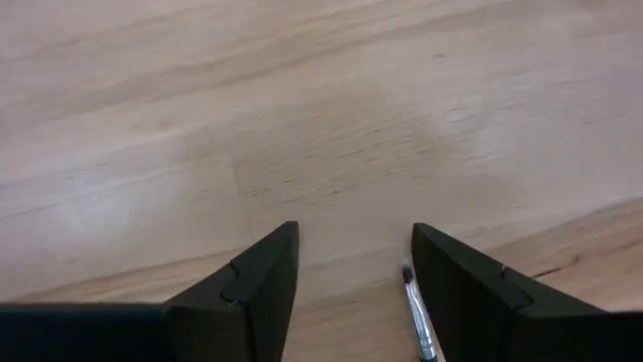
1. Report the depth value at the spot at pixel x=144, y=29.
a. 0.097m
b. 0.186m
a
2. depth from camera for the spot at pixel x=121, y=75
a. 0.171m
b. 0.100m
b
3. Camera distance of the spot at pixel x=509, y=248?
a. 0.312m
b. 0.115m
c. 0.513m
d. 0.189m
b
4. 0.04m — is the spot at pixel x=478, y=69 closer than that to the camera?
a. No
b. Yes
a
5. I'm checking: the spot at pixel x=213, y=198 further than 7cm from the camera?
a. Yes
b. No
a
